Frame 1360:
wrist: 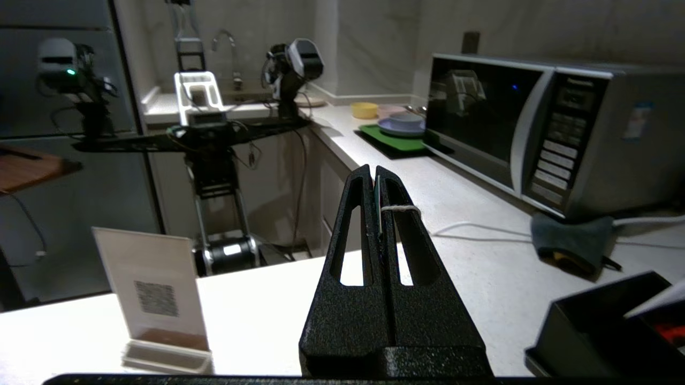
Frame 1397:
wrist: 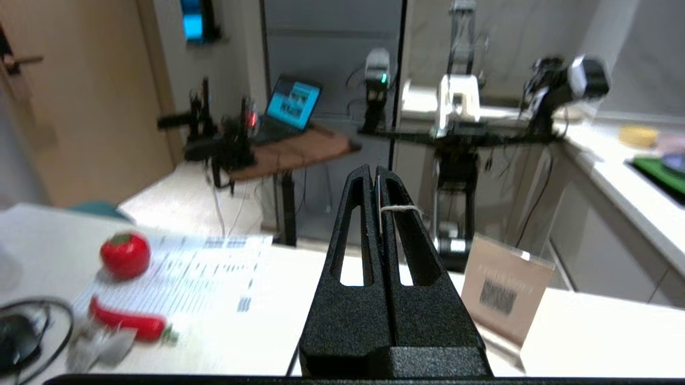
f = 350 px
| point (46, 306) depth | 55 cm. |
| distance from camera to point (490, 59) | 197 cm. |
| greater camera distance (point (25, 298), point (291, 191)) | Point (291, 191). |
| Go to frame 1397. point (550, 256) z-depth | 140 cm. |
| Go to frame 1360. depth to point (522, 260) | 56 cm. |
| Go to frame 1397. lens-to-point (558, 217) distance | 135 cm. |
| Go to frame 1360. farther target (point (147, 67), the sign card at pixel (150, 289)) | Point (147, 67). |
